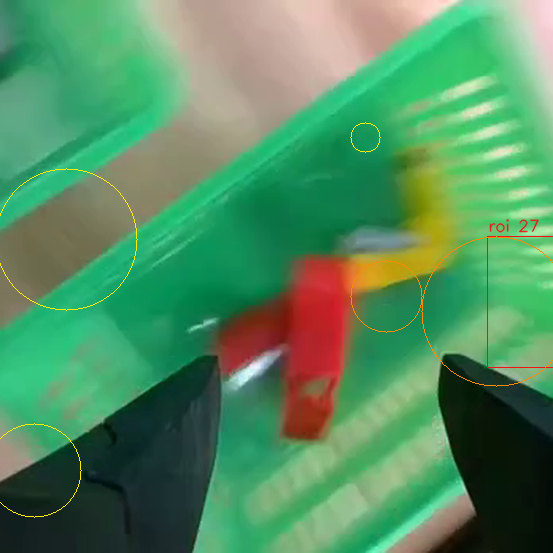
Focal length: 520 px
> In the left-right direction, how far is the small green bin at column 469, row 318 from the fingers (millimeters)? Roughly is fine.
Right: 59 millimetres
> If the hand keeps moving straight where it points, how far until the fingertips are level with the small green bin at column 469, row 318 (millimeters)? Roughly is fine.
Approx. 86 millimetres
